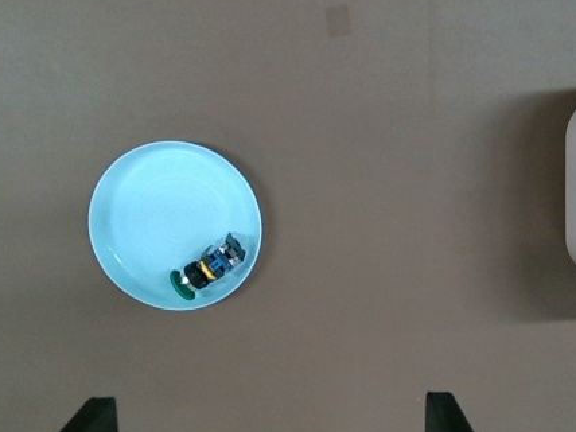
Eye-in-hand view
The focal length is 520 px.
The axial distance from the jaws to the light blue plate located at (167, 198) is 0.404 m.
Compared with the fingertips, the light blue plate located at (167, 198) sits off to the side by 0.143 m to the left.
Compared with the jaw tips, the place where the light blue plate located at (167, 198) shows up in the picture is higher.
